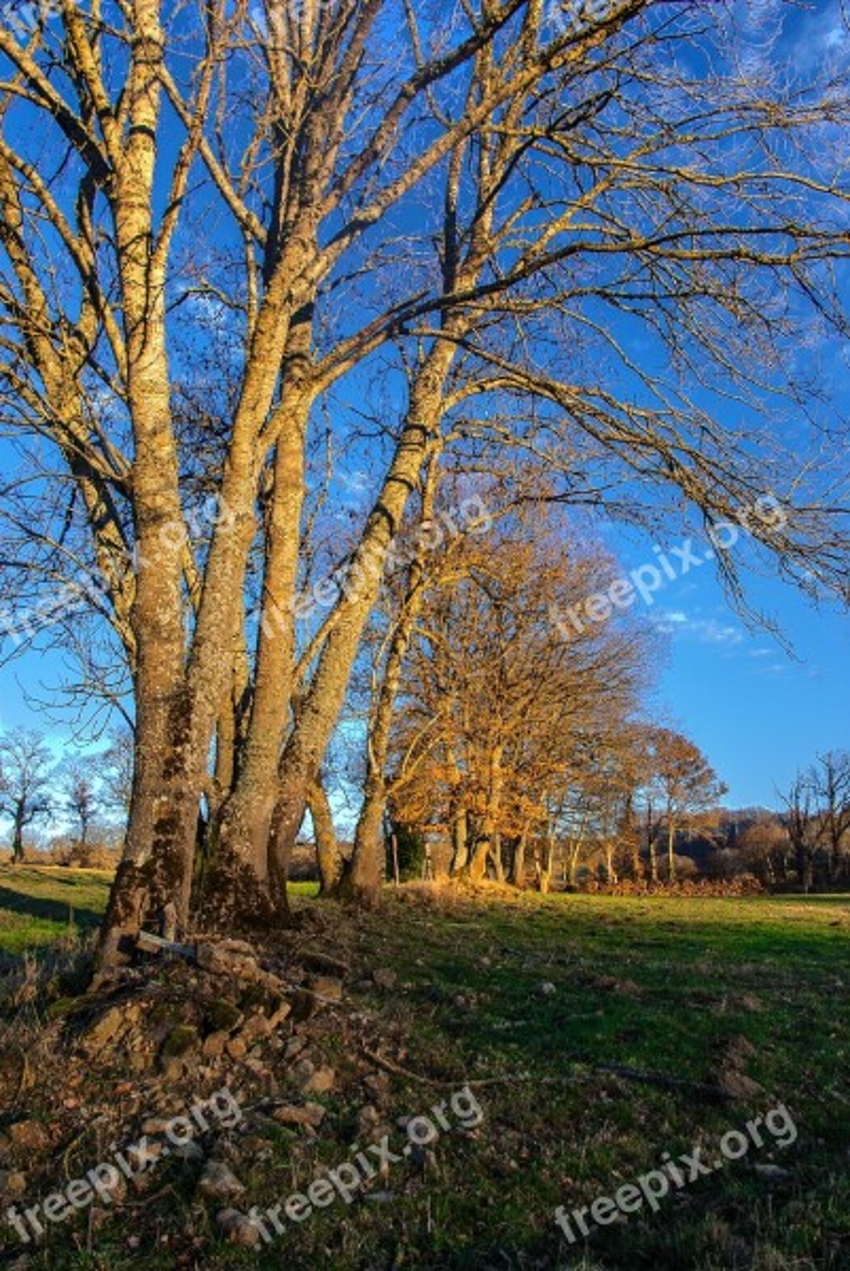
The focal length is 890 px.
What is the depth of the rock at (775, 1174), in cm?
356.8
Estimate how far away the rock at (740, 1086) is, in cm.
439.5
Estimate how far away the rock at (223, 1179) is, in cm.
331.8
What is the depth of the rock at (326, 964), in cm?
614.1
